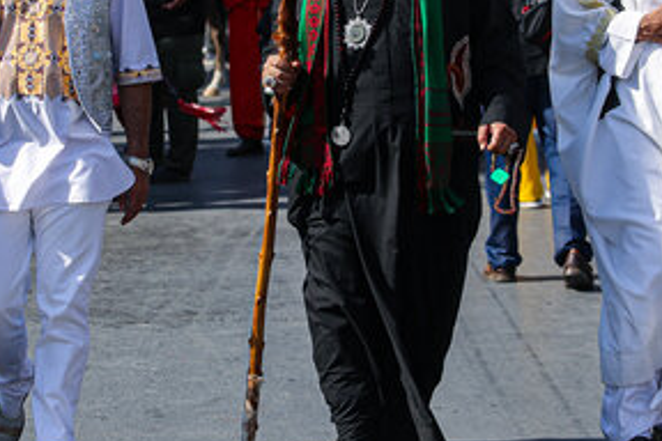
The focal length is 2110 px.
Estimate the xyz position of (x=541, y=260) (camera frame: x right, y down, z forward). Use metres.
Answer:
(1.05, 0.20, 10.68)

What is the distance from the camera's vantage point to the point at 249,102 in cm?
1508

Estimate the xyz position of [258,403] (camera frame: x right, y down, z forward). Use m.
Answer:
(-0.23, 0.59, 6.81)

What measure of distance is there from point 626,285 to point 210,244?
4.90 metres

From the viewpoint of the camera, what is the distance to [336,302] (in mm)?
6463

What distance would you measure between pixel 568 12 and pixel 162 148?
7785 mm

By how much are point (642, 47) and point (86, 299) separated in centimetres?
195

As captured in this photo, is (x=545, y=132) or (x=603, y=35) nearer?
(x=603, y=35)

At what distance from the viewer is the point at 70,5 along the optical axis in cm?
639

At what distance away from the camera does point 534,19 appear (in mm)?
9349

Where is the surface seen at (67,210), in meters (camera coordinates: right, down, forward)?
(-0.79, -0.03, 6.36)

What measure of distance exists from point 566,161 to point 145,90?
4.69ft

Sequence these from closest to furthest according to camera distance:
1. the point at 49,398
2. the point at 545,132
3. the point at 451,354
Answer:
the point at 49,398, the point at 451,354, the point at 545,132

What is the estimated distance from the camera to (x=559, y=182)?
978 cm

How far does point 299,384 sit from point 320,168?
4.99ft

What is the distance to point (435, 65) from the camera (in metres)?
6.41

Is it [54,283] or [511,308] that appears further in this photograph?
[511,308]

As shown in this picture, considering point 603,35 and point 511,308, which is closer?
point 603,35

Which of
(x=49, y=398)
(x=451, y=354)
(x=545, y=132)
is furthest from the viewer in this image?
(x=545, y=132)

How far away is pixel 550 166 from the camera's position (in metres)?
10.0

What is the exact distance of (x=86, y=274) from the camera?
6.36 m

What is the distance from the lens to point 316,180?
21.5ft

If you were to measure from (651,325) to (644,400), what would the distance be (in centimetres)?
23
